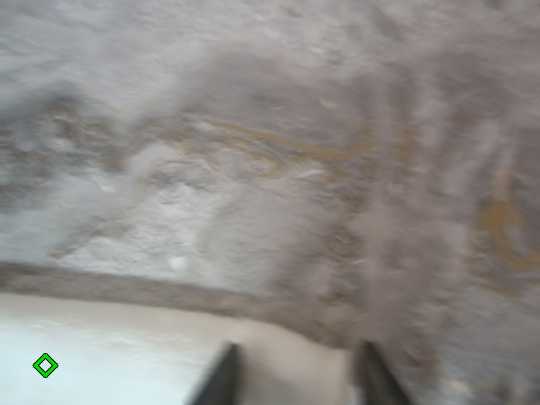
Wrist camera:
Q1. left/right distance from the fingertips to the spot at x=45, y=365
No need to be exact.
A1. 11cm to the left

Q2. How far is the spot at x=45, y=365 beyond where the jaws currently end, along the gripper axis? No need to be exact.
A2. 2cm

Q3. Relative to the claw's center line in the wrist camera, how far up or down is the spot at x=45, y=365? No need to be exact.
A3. 3cm down

